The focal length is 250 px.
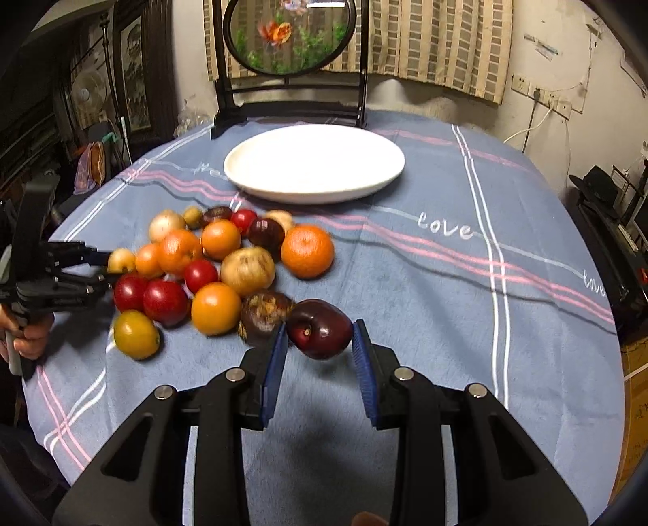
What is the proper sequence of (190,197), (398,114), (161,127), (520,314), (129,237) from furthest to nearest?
1. (161,127)
2. (398,114)
3. (190,197)
4. (129,237)
5. (520,314)

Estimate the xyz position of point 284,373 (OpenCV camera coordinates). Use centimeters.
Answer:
(-2.4, 7.4, 15.5)

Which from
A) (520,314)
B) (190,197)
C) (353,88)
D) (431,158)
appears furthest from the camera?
(353,88)

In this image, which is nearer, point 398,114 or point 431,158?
point 431,158

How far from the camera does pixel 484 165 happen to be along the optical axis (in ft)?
1.167

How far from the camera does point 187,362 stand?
158 millimetres

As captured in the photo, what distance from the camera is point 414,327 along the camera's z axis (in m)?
0.173

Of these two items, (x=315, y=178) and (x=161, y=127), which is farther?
(x=161, y=127)

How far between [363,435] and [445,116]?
46.62 inches

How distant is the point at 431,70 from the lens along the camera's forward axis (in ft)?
2.286

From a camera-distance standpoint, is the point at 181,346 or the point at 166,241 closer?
the point at 181,346

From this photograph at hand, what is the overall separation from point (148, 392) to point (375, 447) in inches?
6.43

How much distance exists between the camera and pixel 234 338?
17.4 centimetres

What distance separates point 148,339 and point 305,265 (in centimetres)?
14.1

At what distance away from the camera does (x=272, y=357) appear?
0.086 metres

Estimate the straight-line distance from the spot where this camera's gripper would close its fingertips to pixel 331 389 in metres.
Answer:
0.047

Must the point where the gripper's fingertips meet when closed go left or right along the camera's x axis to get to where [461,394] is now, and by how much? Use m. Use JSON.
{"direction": "right", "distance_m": 0.047}

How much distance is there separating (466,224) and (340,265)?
16.4 centimetres

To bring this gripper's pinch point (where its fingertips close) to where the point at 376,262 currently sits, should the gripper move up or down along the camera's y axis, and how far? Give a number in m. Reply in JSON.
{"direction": "up", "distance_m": 0.038}

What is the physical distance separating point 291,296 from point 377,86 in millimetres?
1101

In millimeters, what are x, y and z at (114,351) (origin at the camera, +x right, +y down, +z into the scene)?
(-174, 73, 146)

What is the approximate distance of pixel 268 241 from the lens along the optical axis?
0.205 meters

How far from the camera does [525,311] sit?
0.556ft

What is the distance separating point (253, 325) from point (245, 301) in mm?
20

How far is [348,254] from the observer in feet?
0.749

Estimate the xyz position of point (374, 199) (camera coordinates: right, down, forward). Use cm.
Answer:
(6.6, -7.9, 29.1)

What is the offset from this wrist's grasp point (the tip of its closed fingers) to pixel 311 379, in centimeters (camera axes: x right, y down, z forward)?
(-0.7, 3.9, 2.2)
